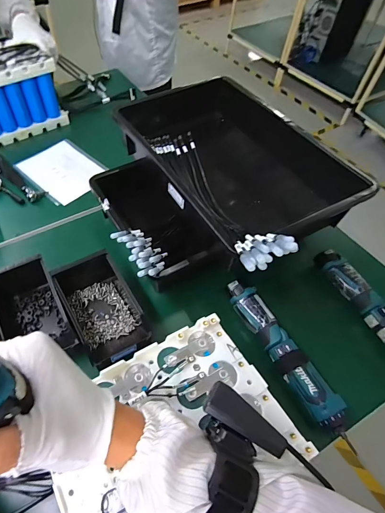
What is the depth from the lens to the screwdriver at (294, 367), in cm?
48.9
